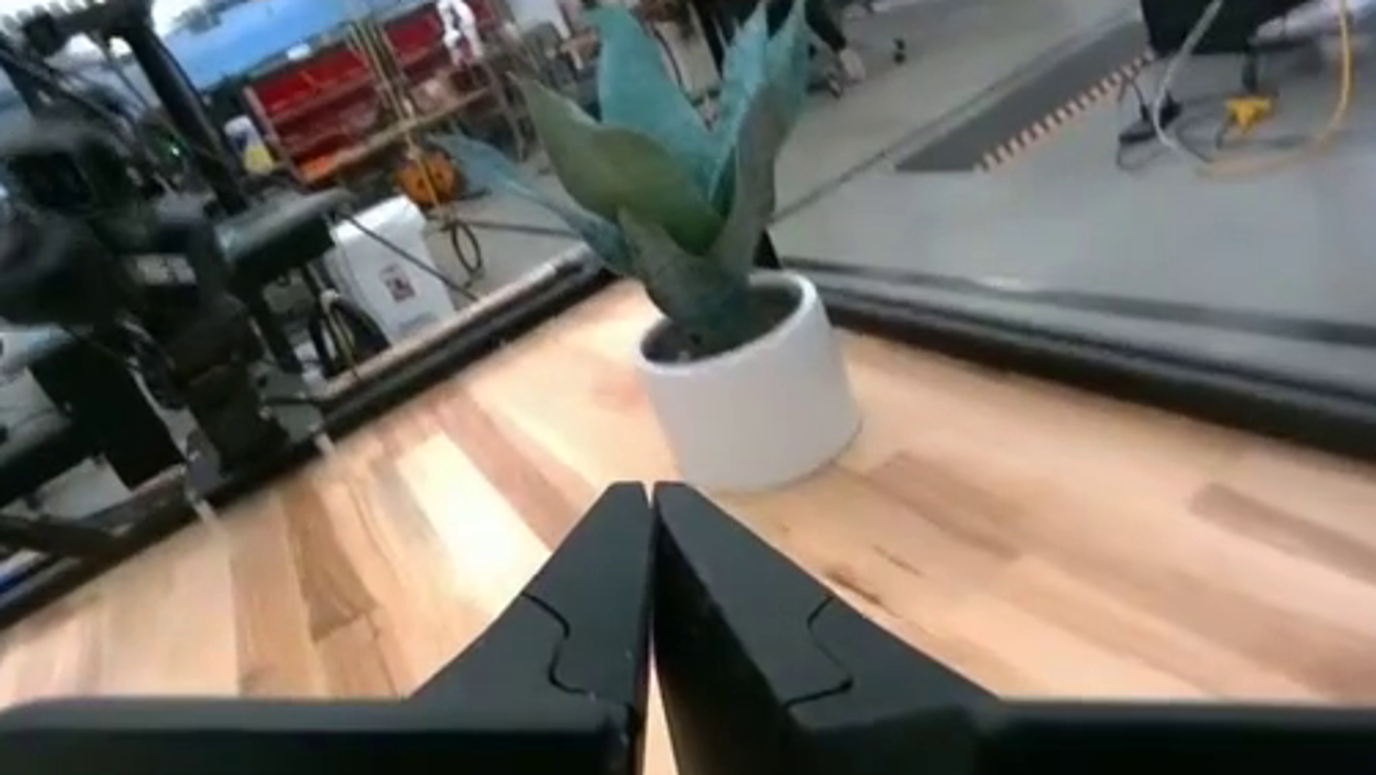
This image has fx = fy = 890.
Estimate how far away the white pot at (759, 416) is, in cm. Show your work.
Actual size ≈ 9.2 cm
Opposite edges: (664, 426), (840, 348)
Size in the image = sqrt((840 - 664)^2 + (426 - 348)^2) = 193 px
Depth = focal length * actual size / size in the image = 890 * 9.2 / 193 = 42.4 cm
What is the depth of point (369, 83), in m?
4.426
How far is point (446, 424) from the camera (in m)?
0.628
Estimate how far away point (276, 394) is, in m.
0.751
